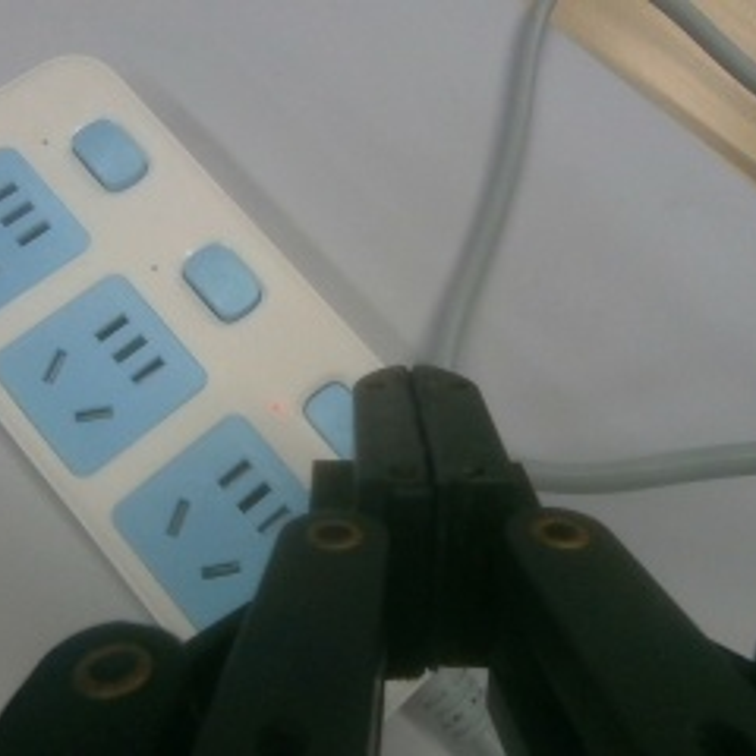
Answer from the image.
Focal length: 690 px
If I'm looking through this camera, how far away is the power strip? Use a full sentence. Relative to the camera, the power strip sits at a depth of 150 mm.
I'm about to grab the small blue button at pixel (105,149). How wide is it? Use a full sentence. In reality, the small blue button at pixel (105,149) is 12 mm wide.
How far from the camera would you say the small blue button at pixel (105,149) is? Use a full sentence. The distance between the lens and the small blue button at pixel (105,149) is 162 mm.
